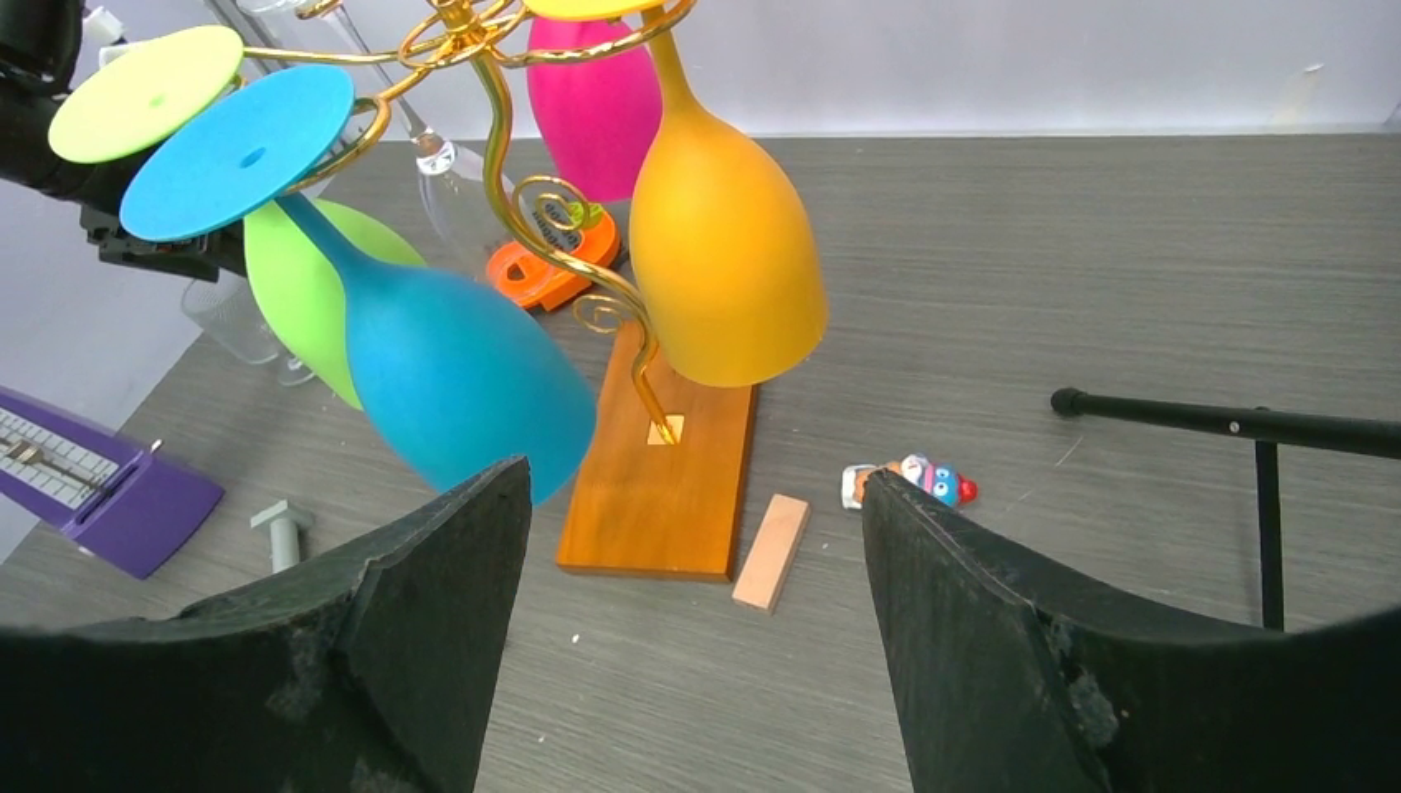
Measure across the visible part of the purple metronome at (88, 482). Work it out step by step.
Physical size ≈ 8.2 cm
Edges: (62, 532), (115, 435)
Apparent size = √((115 - 62)² + (532 - 435)²) = 111 px
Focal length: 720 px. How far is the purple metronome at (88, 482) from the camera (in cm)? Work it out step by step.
Distance = focal length · physical size / apparent size = 720 · 8.2 / 111 = 53.2 cm
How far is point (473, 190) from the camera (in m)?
0.441
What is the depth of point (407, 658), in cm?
9.0
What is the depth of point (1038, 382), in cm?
48.7
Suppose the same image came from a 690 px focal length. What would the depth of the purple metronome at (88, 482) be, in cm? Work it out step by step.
Distance = focal length · physical size / apparent size = 690 · 8.2 / 111 = 51.0 cm
